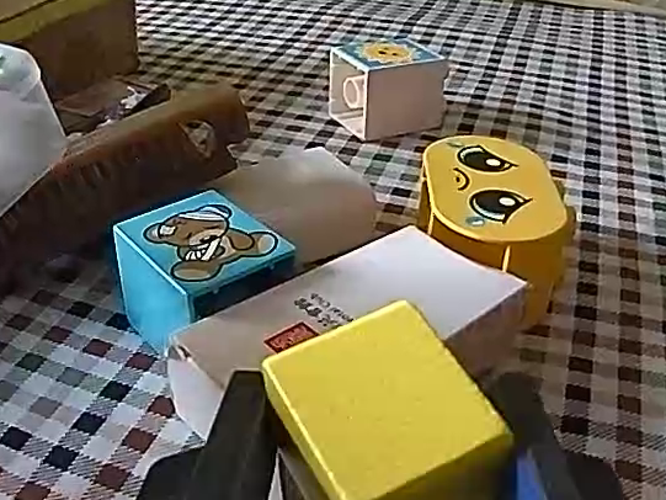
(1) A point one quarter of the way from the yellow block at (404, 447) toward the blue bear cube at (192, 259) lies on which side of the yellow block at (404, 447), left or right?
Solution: Left
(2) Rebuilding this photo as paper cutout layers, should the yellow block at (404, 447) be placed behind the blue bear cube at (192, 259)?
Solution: No
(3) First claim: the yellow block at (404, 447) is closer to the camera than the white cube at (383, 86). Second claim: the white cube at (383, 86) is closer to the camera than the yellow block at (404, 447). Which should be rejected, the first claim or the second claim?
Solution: The second claim
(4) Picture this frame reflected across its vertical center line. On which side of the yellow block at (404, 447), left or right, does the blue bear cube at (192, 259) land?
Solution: Right
